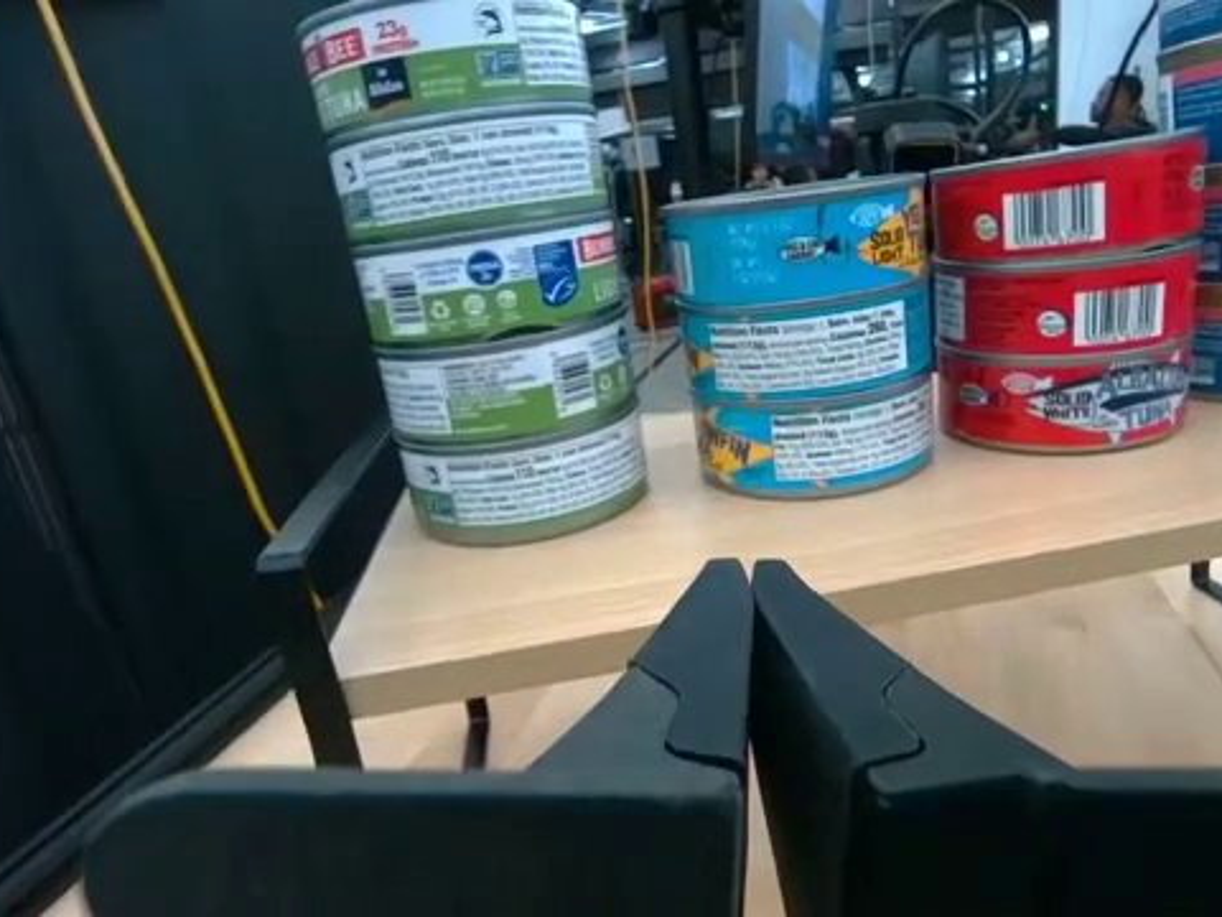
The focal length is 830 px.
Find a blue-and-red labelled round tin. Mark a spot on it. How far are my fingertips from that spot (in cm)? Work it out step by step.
Where the fingertips would meet: pixel (737, 613), depth ≈ 11.0 cm
Blue-and-red labelled round tin: pixel (821, 240), depth ≈ 24.8 cm
Ahead = object depth - fingertip depth = 24.8 - 11.0 = 13.8 cm
Right of the fingertips ≈ 3.8 cm
Down from the fingertips ≈ -8.8 cm
Distance = sqrt(ahead^2 + right^2 + down^2) = sqrt(13.8^2 + 3.8^2 + (-8.8)^2) = 16.8 cm
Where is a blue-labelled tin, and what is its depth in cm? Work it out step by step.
Location: (821, 447)
Opposite edges: (700, 453), (931, 431)
Size in the image = sqrt((931 - 700)^2 + (453 - 431)^2) = 232 px
Actual size ≈ 8.1 cm
Depth = focal length * actual size / size in the image = 830 * 8.1 / 232 = 29.0 cm
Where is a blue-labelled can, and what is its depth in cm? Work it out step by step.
Location: (821, 347)
Opposite edges: (687, 360), (930, 331)
Size in the image = sqrt((930 - 687)^2 + (360 - 331)^2) = 245 px
Actual size ≈ 8.2 cm
Depth = focal length * actual size / size in the image = 830 * 8.2 / 245 = 27.8 cm
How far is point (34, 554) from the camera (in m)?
1.509
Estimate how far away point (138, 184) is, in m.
1.522
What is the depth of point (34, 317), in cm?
151.3
